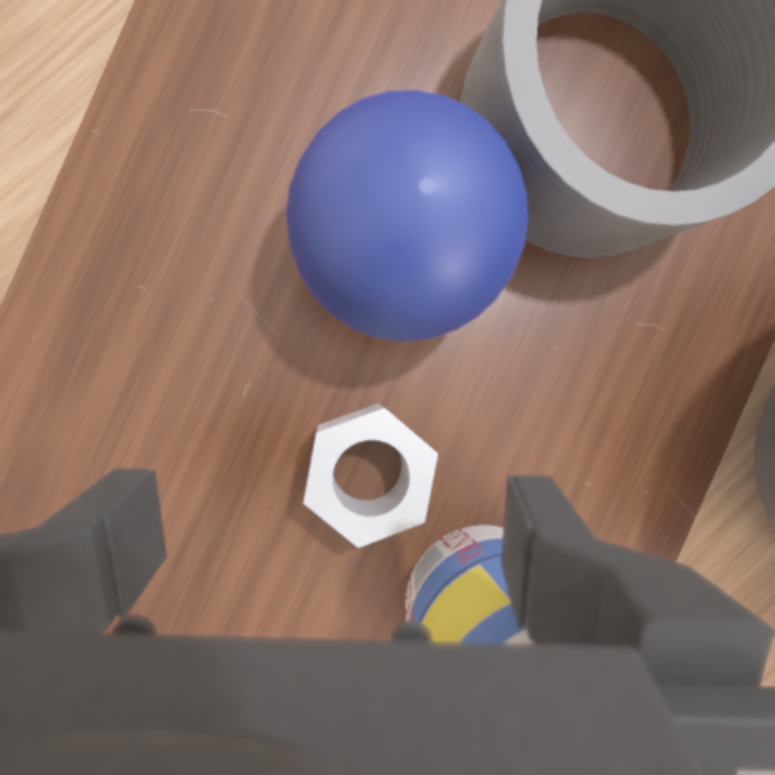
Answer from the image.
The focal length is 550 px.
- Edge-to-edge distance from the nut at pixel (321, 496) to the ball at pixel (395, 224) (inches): 0.9 in
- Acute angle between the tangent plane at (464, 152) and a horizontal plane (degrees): 23°
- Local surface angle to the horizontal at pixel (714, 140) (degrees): 90°
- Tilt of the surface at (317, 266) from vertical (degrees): 28°
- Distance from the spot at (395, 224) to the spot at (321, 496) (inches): 3.4 in
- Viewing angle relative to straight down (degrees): 7°
